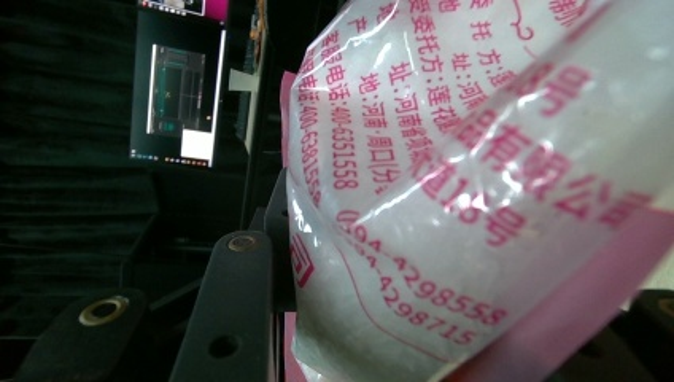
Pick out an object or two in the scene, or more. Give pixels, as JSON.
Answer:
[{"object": "white-filled pouch", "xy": [477, 191]}]

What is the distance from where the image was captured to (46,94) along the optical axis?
62.99 inches

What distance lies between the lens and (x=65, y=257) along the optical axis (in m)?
1.767

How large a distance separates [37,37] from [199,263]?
124.7cm

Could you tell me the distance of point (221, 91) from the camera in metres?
1.545

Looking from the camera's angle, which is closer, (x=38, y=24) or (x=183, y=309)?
(x=183, y=309)

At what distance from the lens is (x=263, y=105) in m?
1.164

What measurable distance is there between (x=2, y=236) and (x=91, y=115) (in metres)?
0.750

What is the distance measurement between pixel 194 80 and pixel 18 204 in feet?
3.610

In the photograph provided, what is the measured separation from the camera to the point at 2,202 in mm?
1663

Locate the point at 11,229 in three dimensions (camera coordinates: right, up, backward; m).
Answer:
(-1.609, -0.191, -1.695)

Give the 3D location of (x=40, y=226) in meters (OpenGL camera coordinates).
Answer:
(-1.489, -0.178, -1.718)

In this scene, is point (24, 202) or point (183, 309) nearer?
point (183, 309)

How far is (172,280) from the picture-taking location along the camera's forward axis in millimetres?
1462

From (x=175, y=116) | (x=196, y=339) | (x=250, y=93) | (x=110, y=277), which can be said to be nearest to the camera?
(x=196, y=339)

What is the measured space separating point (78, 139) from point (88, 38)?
471 mm

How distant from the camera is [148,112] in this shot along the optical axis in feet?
4.943

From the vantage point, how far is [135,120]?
4.943 ft
